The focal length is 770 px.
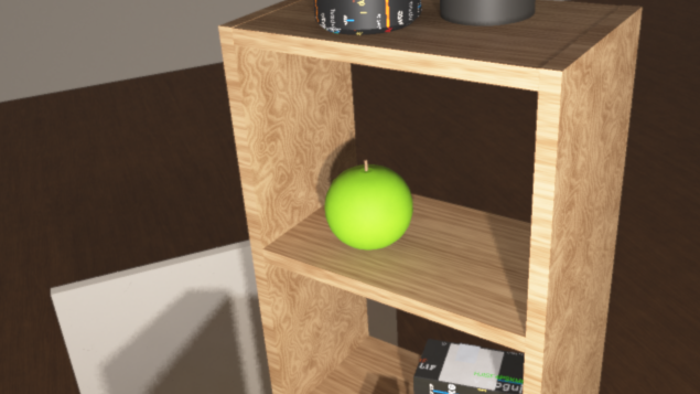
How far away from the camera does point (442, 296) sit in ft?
2.185

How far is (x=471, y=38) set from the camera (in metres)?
0.578

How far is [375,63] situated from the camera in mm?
581

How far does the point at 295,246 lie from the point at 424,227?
13.0 cm

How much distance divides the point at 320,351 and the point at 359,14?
0.435 m

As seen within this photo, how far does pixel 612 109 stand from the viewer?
24.15 inches

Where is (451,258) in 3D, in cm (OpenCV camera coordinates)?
(9.4, 5.7, 71.7)

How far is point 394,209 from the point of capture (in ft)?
2.296

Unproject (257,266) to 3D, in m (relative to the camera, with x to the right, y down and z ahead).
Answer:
(-0.093, 0.070, 0.770)

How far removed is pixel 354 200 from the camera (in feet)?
2.284

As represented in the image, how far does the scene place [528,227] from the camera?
2.484 feet

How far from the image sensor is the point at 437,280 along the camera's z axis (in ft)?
2.254

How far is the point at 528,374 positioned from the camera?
2.048 ft

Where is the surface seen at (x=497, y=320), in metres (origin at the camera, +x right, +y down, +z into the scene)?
(0.120, 0.101, 0.632)
